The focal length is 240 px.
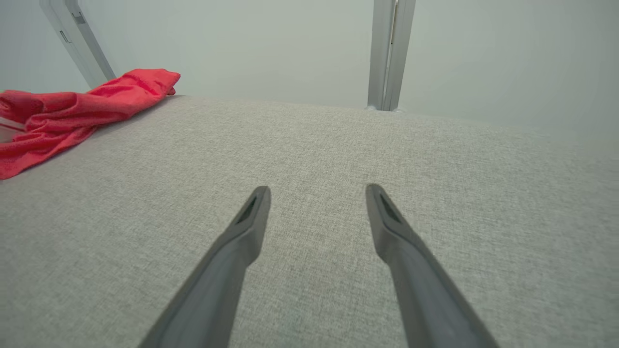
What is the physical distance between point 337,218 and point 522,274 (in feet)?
0.346

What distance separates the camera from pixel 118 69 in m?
0.863

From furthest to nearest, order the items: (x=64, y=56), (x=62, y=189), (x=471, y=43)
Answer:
(x=64, y=56) → (x=471, y=43) → (x=62, y=189)

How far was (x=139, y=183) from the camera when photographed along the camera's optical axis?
0.210 meters

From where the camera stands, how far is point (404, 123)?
10.67 inches

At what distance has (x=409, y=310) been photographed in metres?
0.065

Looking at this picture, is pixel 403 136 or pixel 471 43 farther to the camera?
pixel 471 43

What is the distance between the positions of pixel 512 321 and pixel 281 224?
131 millimetres

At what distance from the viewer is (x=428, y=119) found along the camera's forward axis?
0.283 m

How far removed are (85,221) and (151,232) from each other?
68 millimetres

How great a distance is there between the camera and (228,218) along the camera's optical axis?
170 mm

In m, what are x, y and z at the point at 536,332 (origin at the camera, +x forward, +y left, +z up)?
(0.104, -0.105, -0.073)

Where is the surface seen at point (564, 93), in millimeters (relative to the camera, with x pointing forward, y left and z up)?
(435, -490, 155)

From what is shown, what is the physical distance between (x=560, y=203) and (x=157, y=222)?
0.286 metres

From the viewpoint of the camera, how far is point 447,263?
5.21 inches

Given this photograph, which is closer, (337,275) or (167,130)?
(337,275)

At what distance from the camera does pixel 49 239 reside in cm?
17.2

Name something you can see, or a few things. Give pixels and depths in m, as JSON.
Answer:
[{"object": "garment", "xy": [72, 111], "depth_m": 0.269}]
